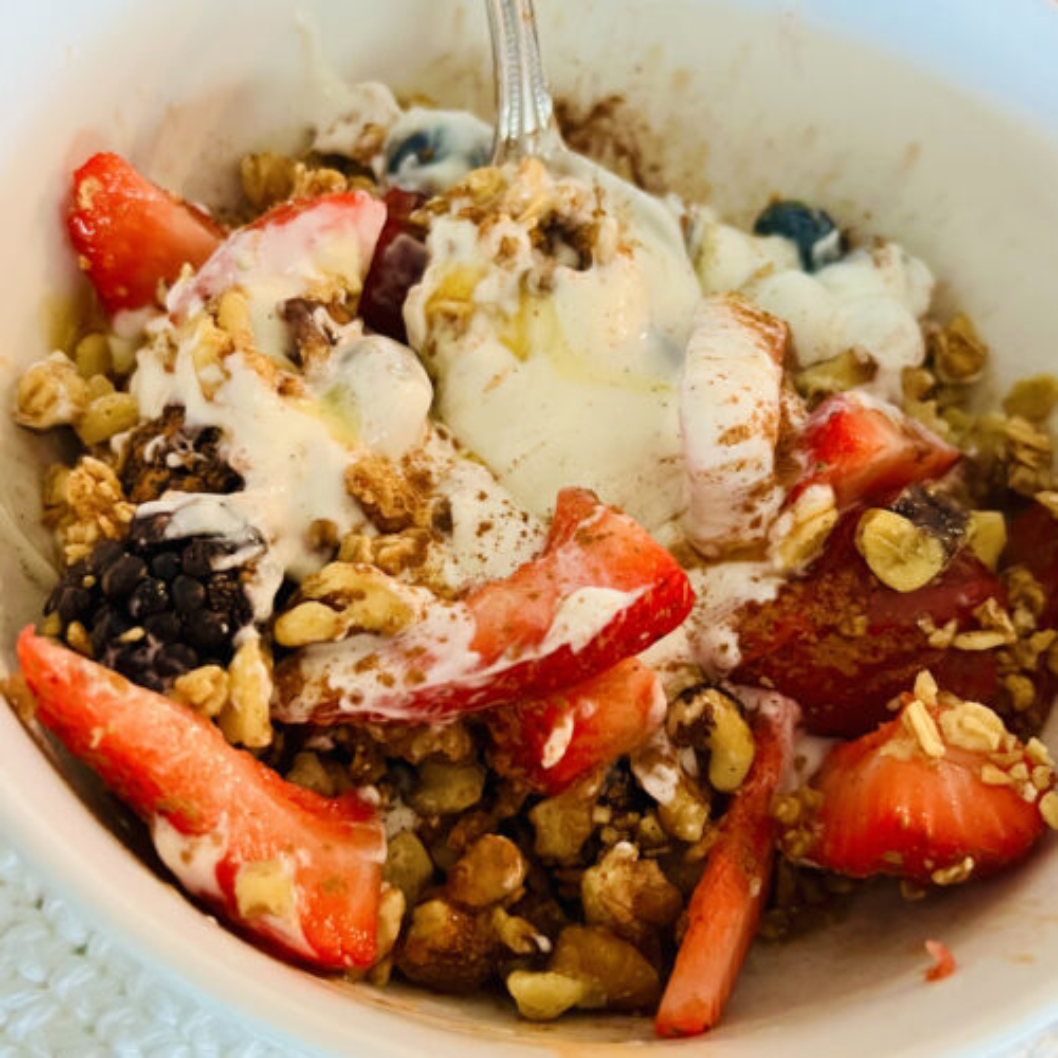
Q1. how far the chopped nut at (248, 697) from the sliced strawberry at (506, 629)
No need to be exact.
A1. 1 inch.

Q2. What depth would a depth sensor at the camera report for the dark berry at (430, 155)?
Options: 7 inches | 3 inches | 5 inches | 11 inches
A2. 11 inches

Q3. Where along the depth axis is the sliced strawberry at (506, 629), counting from the camera?
Options: 4 inches | 29 inches | 16 inches | 8 inches
A3. 8 inches

Q4. Give me the depth of the blueberry at (803, 231).
Options: 7 inches | 11 inches | 16 inches
A4. 11 inches

Q5. Camera distance of the chopped nut at (248, 697)?
Options: 8 inches | 35 inches | 73 inches | 17 inches
A5. 8 inches

Q6. Which one's further back, the surface at (384, 320) or the blackberry at (159, 599)?
Options: the surface at (384, 320) | the blackberry at (159, 599)
A6. the surface at (384, 320)

Q7. Looking at this photo, is the surface at (348, 58) farther from the camera than the toasted oat at (51, 394)?
Options: No | Yes
A7. Yes

